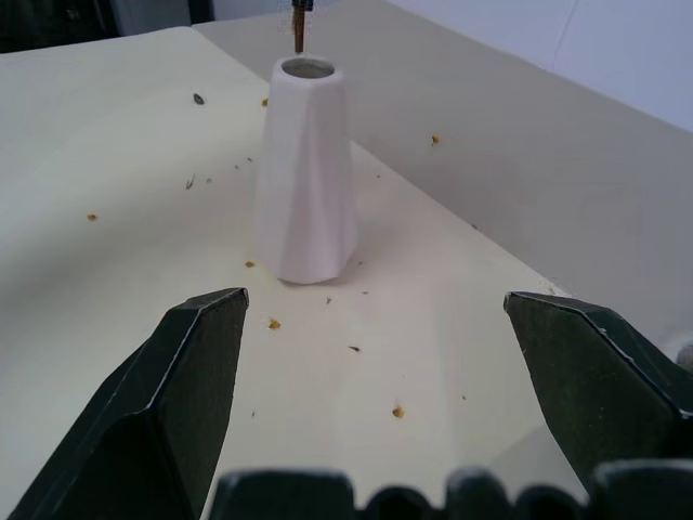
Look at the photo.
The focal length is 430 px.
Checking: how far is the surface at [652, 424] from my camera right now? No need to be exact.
About 6 cm from the camera.
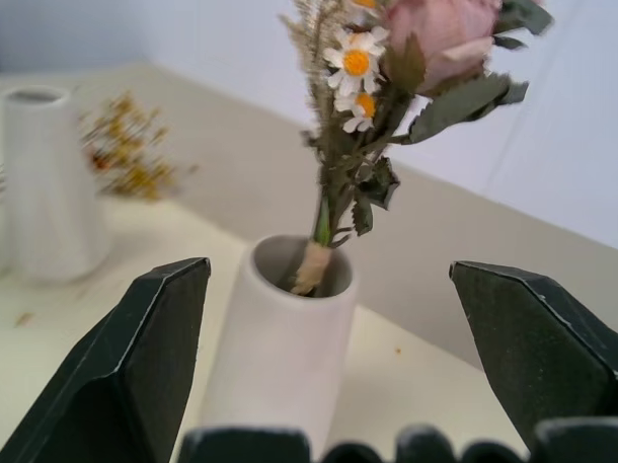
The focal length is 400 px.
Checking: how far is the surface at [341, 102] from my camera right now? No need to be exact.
About 15 cm from the camera.
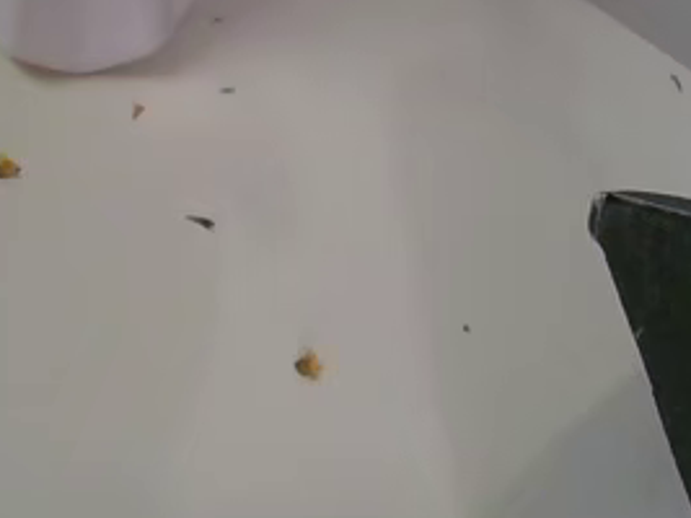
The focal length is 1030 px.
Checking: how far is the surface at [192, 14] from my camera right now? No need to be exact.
About 32 cm from the camera.
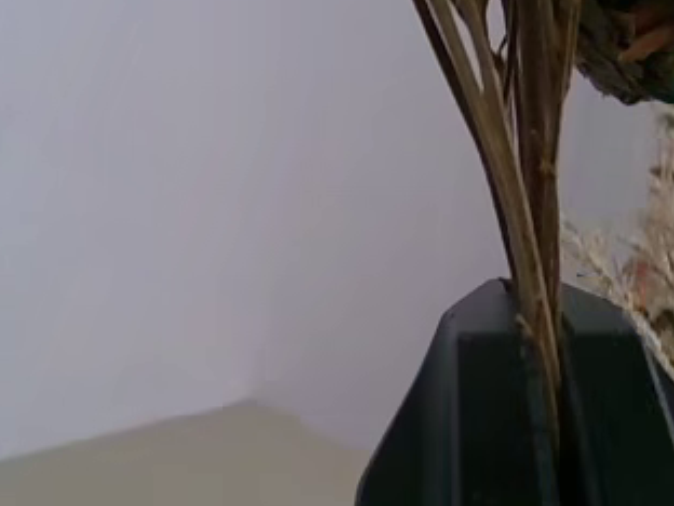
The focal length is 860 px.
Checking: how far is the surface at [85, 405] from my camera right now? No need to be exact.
About 76 cm from the camera.
